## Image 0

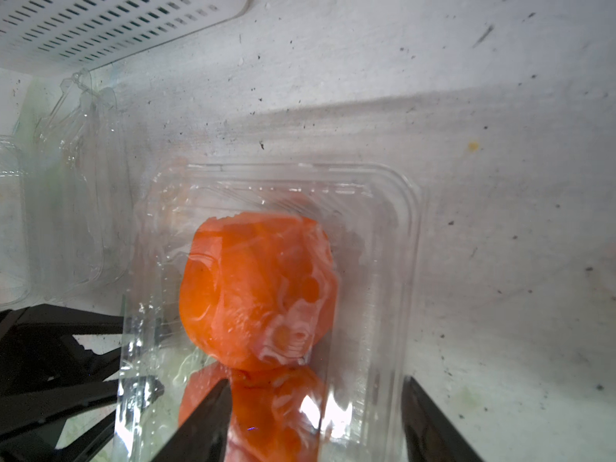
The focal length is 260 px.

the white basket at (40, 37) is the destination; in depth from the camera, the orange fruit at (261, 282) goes farther
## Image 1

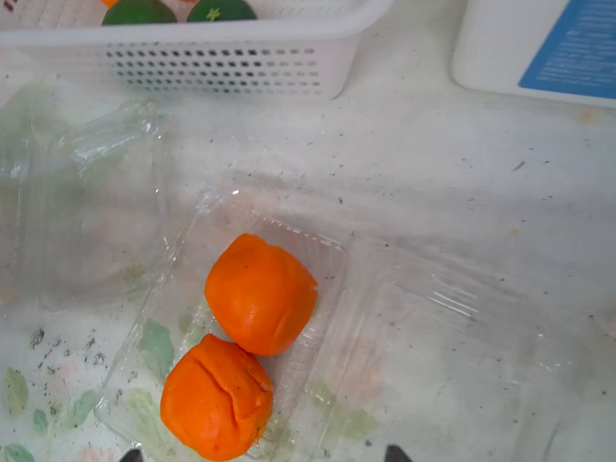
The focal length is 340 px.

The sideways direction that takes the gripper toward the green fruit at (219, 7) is left.
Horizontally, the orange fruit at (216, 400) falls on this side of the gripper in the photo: left
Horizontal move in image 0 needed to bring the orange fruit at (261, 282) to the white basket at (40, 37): left.
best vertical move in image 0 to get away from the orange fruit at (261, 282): down
